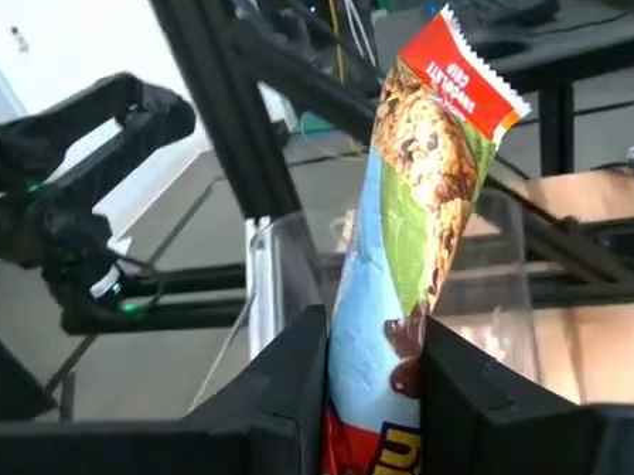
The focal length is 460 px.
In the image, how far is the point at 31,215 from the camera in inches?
15.58

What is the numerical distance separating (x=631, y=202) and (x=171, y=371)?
1.60 meters

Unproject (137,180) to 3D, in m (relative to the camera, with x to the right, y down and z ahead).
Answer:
(-1.191, -0.380, 3.039)

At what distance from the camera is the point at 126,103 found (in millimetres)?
547

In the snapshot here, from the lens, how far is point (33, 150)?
39.5 cm

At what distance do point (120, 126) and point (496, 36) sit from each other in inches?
19.65

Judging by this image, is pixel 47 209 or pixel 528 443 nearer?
pixel 528 443

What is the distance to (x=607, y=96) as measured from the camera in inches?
96.10

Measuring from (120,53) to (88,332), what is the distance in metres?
2.76

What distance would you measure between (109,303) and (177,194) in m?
2.86

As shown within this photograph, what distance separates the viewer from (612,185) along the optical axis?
424 mm

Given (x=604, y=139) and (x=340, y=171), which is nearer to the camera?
(x=604, y=139)

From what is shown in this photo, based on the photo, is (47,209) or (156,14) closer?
(156,14)

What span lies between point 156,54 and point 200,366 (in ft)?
7.11

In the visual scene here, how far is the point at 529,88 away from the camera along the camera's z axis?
60.9 cm

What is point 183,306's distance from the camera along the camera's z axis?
445mm

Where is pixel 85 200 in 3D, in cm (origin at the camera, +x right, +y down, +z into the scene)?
(-23.0, -3.7, 45.2)

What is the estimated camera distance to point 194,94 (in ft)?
0.95

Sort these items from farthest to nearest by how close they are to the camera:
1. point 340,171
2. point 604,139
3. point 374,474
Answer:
point 340,171 → point 604,139 → point 374,474

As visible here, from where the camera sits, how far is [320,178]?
103.52 inches

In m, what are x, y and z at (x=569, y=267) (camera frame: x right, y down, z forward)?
(0.168, 0.020, 0.304)

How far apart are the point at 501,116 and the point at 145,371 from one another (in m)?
1.85

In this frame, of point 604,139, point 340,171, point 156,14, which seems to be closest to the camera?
point 156,14
